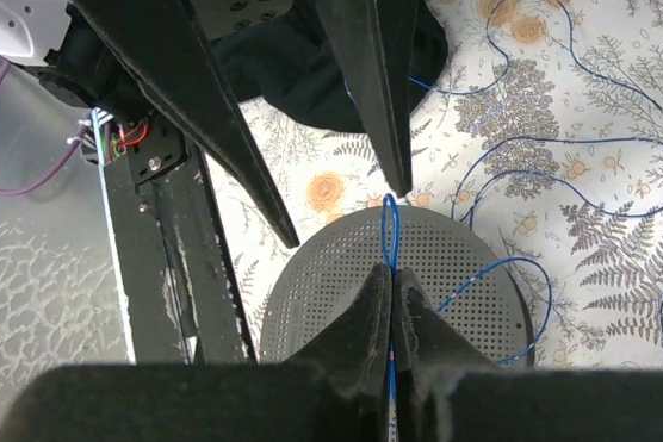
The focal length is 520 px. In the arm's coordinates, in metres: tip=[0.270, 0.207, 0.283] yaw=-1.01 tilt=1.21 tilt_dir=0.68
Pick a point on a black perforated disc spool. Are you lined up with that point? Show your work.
Black perforated disc spool: at (442, 250)
Where the gripper would land if lowered vertically: (512, 342)
Offset right in the picture ≈ -0.036 m
Offset up in the picture ≈ 0.061 m
Picture right, in the arm's axes = (cos(yaw), sin(yaw)) = (cos(-1.01), sin(-1.01)) = (0.532, -0.847)
Picture up, in the arm's axes = (-sin(yaw), cos(yaw)) = (0.847, 0.532)
Move = offset right · picture right + offset up · picture up = -0.036 · (0.532, -0.847) + 0.061 · (0.847, 0.532) = (0.033, 0.063) m
New position = tip + move = (0.270, 0.207) + (0.033, 0.063) = (0.303, 0.270) m
Length of the move = √(0.033² + 0.063²) = 0.071 m
Lined up (within 0.02 m)? 0.071 ≥ 0.02, so no
